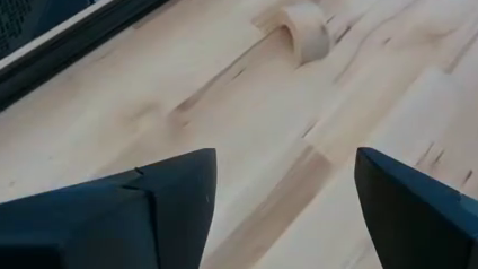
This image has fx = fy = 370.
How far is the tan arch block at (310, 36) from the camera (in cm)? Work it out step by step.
Physical span ≈ 5.7 cm
Edges: (291, 5), (323, 57)
Span in pixels = √((323 − 291)² + (57 − 5)²) = 61 px
Distance from the camera = focal length × physical span ÷ span in pixels = 370 × 5.7 ÷ 61 = 34.6 cm
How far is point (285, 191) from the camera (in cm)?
28.5
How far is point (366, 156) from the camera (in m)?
0.098
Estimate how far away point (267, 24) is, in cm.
36.3
